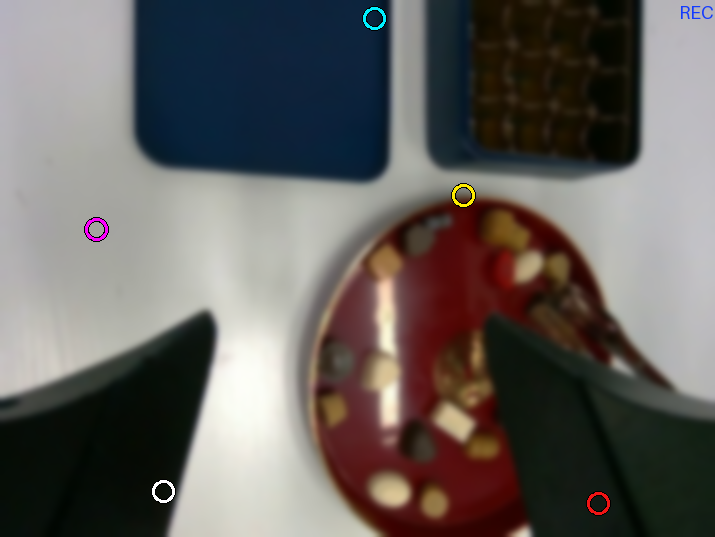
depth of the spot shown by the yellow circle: 39.1cm
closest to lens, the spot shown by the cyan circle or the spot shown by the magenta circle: The spot shown by the magenta circle
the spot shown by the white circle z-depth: 10.9cm
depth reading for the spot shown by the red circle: 8.2cm
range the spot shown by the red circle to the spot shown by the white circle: 9.8cm
